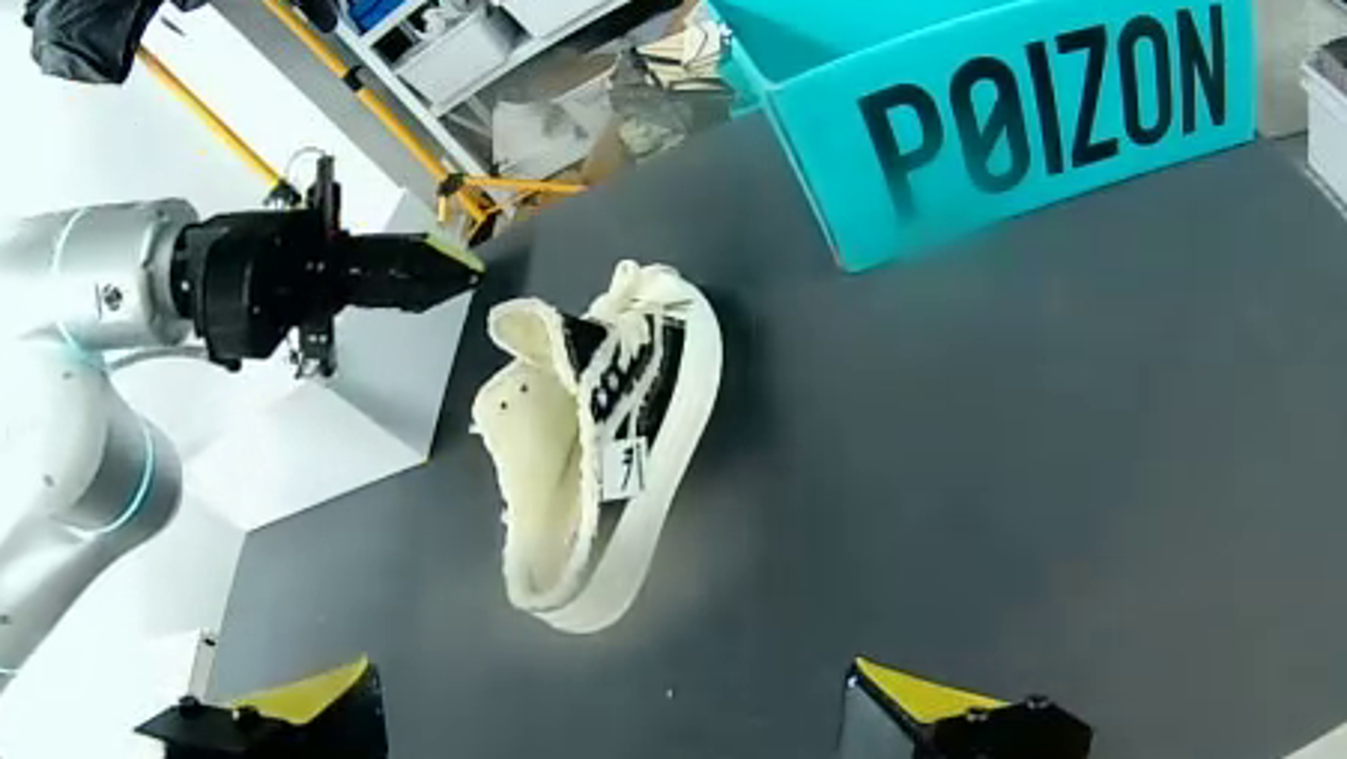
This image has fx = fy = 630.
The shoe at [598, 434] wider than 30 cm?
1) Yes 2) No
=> 2) No
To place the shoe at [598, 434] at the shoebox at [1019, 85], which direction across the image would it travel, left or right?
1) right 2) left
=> 1) right
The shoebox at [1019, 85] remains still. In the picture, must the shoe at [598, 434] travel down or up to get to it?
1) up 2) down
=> 1) up
